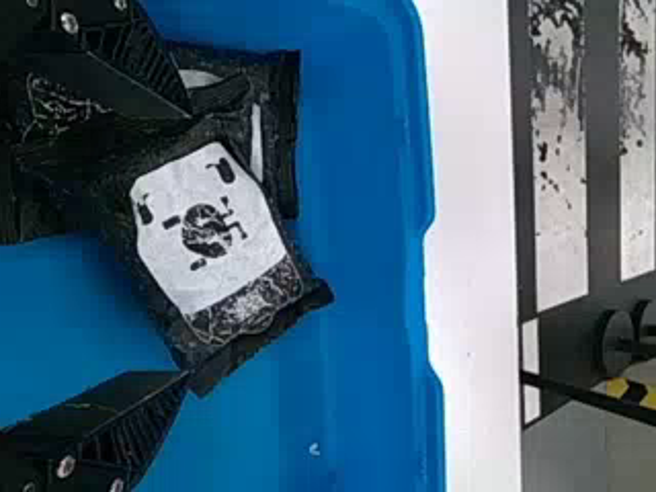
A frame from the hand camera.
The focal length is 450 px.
- Looking at this photo, what's the depth of the point at x=306, y=411?
Options: 27.8 centimetres | 41.4 centimetres
- 27.8 centimetres
- Give me the range from the camera to the point at x=527, y=218.
Options: 165.0 centimetres | 111.9 centimetres
- 165.0 centimetres
- So is the point at x=601, y=197 further from the camera than 370 centimetres, would you say?
Options: No | Yes
- No
